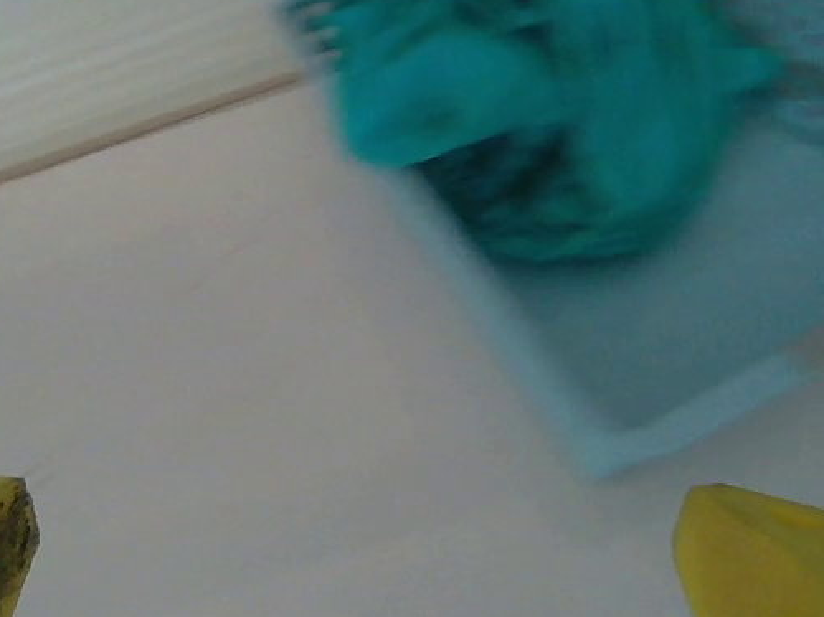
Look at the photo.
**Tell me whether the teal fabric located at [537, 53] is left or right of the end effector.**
Right, no doubt.

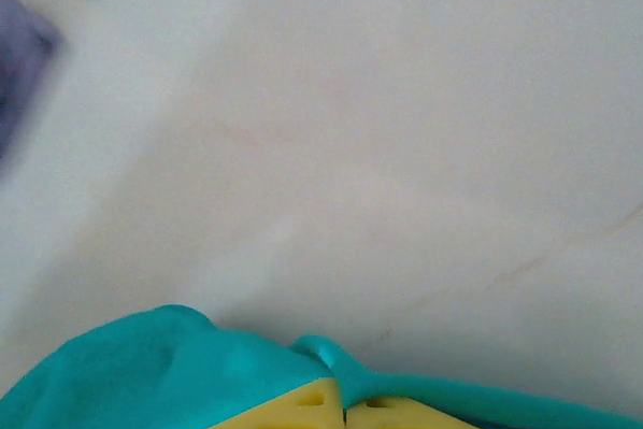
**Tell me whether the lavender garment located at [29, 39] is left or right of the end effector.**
Left, no doubt.

